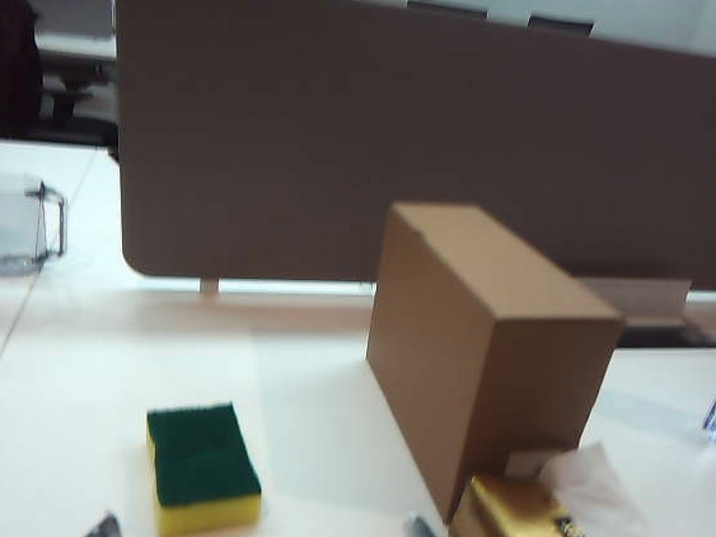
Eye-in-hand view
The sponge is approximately 6.7cm in width.
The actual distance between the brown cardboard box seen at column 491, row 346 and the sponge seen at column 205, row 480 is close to 21.4cm.
